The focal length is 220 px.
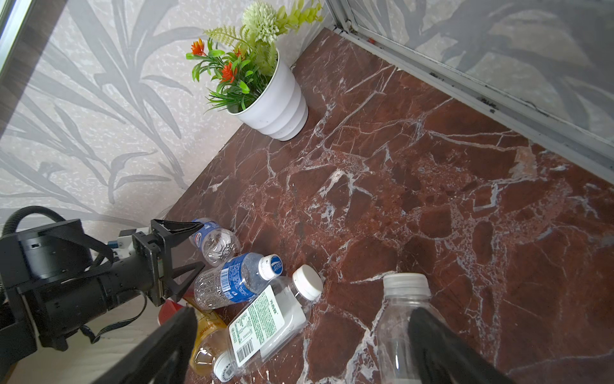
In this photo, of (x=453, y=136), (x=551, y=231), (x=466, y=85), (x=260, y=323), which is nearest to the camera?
(x=551, y=231)

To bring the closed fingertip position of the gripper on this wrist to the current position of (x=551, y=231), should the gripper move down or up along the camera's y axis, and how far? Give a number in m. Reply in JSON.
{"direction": "up", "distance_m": 0.019}

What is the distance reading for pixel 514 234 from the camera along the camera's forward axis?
0.202 meters

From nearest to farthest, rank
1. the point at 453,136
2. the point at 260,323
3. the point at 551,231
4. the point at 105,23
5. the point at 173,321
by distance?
the point at 173,321 → the point at 551,231 → the point at 453,136 → the point at 260,323 → the point at 105,23

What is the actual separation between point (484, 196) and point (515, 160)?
4.4cm

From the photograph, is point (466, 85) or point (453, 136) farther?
point (466, 85)

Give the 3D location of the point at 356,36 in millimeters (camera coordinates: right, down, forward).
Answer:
(133, -343, 501)

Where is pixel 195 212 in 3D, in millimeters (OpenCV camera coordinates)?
(-274, 46, 571)

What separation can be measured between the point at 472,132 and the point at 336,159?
175 millimetres

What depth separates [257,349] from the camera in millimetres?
275

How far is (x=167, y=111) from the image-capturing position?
52.0cm

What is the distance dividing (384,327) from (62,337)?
1.204 feet

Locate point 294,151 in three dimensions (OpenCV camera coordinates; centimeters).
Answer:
(-0.9, -7.7, 42.1)

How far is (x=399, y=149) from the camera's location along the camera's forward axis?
29.5 cm

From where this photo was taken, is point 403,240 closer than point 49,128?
Yes

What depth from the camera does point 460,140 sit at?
0.833 ft

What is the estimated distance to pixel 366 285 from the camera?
0.862 feet

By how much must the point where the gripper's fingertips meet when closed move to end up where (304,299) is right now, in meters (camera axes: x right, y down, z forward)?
(0.008, 0.074, 0.175)

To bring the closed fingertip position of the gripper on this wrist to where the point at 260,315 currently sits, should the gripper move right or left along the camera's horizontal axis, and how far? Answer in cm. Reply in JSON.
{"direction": "left", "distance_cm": 5.0}

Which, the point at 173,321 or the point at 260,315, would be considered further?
the point at 260,315

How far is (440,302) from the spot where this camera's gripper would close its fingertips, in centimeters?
19.5

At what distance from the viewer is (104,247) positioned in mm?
297

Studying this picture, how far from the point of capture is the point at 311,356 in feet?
0.895

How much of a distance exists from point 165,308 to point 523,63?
600mm

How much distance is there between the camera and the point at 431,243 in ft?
0.780

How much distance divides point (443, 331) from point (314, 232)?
10.19 inches

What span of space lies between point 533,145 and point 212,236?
44.9 centimetres
